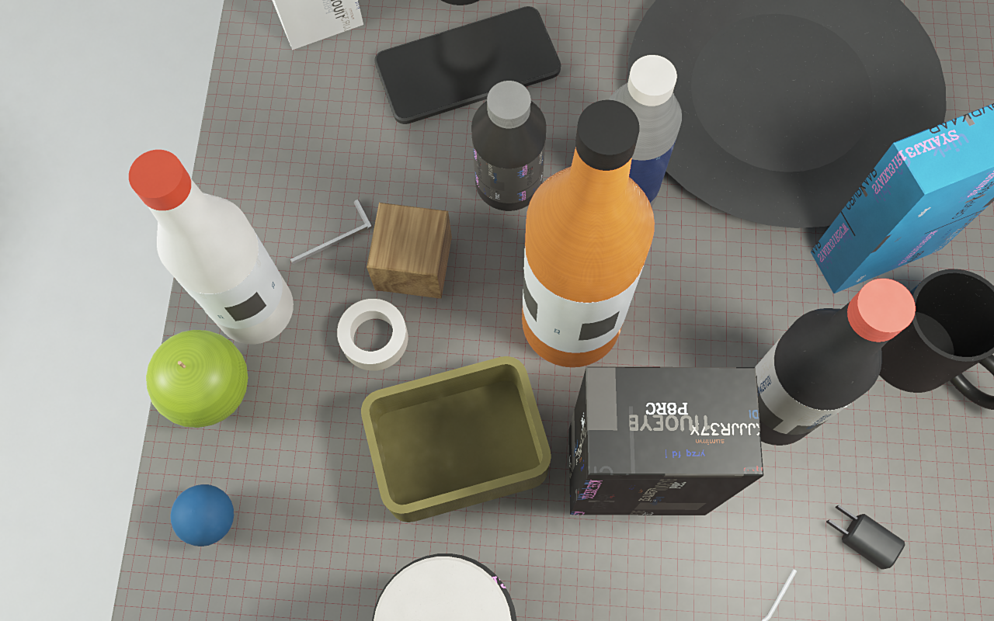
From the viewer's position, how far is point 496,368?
2.350ft

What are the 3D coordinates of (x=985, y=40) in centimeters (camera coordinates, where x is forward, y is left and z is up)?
(84.8, -41.1, 22.7)

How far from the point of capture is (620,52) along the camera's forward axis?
0.848 m

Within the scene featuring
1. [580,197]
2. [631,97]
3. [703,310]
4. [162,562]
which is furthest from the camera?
[703,310]

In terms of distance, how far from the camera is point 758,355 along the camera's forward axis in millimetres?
763

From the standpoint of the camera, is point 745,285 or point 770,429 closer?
point 770,429

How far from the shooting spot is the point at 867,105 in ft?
2.707

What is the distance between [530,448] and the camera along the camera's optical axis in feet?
2.424

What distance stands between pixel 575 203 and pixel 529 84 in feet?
1.039

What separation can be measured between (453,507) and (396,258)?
7.21 inches

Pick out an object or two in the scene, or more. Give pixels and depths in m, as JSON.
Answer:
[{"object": "cube", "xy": [409, 250], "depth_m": 0.737}]

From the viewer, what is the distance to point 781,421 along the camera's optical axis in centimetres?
68.1

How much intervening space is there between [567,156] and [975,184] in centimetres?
30.8

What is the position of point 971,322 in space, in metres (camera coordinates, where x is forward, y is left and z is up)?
(0.726, -0.342, -0.009)

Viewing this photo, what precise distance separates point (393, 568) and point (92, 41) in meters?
1.397

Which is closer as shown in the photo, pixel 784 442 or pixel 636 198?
pixel 636 198

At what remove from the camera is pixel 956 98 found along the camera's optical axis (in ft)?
2.725

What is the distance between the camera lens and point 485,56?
83.9cm
